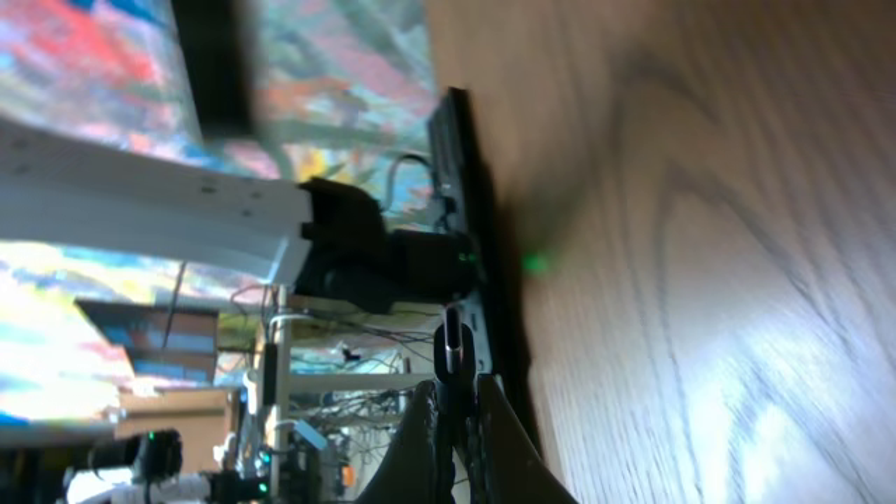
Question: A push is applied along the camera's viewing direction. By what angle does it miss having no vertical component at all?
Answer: 28 degrees

